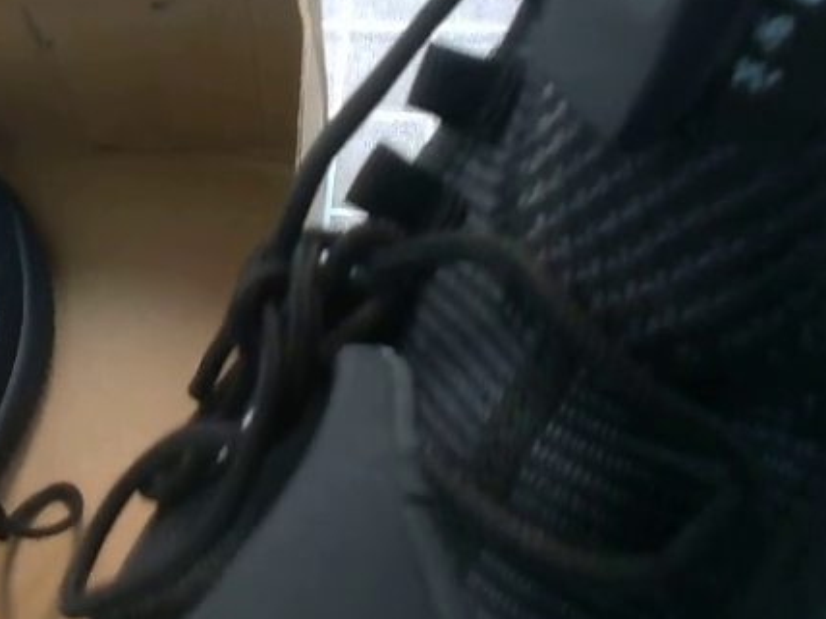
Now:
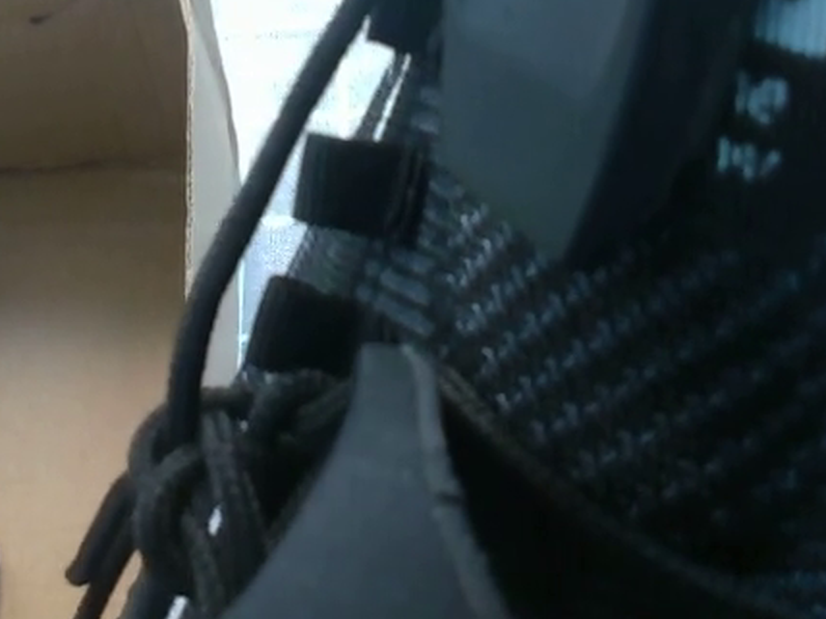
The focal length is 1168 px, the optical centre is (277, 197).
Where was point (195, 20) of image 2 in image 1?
[310, 16]
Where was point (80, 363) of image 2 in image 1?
[169, 333]
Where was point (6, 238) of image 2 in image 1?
[106, 211]
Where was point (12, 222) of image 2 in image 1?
[112, 197]
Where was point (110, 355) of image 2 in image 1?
[199, 328]
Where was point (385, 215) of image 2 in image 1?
moved
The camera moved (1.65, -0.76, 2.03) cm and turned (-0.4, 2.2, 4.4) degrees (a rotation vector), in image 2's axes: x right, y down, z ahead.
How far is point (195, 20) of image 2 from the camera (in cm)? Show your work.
In image 1: (310, 16)
Lens distortion: small
Without the rotation = (310, 16) rotated by (0.4, -2.2, -4.4) degrees = (251, 7)
Shift in x = 251 - 195 = 56 px
Pixels from centre = 251 - 277 = -26 px
Depth = (focal length × move right - pixels from centre × move ahead) / shift = (1168 × 1.65 - (-26) × 2.03) / 56 = (1927.2 - (-52.78)) / 56 = 1979.98 / 56 = 35.4 cm
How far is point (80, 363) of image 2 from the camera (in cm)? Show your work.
In image 1: (169, 333)
Lens distortion: small
Without the rotation = (169, 333) rotated by (0.4, -2.2, -4.4) degrees = (134, 335)
Shift in x = 134 - 80 = 54 px
Pixels from centre = 134 - 277 = -143 px
Depth = (focal length × move right - pixels from centre × move ahead) / shift = (1168 × 1.65 - (-143) × 2.03) / 54 = (1927.2 - (-290.29)) / 54 = 2217.49 / 54 = 41.1 cm
